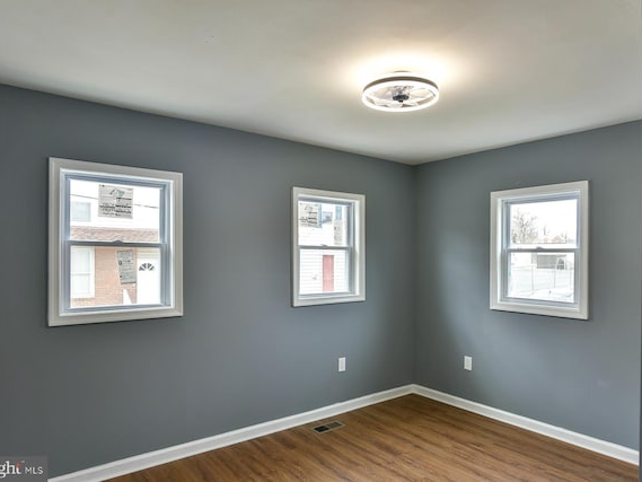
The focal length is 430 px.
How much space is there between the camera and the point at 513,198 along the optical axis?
3936mm

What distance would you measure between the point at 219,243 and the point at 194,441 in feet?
5.05

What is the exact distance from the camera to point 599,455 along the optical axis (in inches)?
127

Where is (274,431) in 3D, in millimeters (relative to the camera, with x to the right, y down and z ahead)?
(-397, 1643, 3672)

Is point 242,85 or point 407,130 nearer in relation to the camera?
point 242,85

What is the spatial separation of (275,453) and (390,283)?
2108 mm

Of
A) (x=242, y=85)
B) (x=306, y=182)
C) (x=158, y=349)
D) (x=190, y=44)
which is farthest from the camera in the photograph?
(x=306, y=182)

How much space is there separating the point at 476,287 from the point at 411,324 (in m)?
0.92

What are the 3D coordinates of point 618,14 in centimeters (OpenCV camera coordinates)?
(126, -96, 176)

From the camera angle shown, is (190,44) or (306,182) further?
(306,182)

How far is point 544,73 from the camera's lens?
2.38m

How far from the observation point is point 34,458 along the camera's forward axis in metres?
2.69

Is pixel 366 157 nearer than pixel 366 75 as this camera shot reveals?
No

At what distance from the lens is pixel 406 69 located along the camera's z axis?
7.74 ft

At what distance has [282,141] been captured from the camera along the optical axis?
3.84 metres

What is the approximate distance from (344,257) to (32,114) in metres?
2.81

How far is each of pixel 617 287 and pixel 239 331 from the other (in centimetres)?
302

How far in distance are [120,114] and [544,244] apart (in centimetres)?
361

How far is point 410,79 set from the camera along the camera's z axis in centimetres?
238

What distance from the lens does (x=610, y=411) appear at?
325cm

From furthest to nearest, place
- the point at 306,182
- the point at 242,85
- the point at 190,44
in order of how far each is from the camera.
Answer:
the point at 306,182 → the point at 242,85 → the point at 190,44

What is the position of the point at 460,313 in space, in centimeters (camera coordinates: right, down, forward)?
(145, 75, 437)

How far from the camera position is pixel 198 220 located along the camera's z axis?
336cm
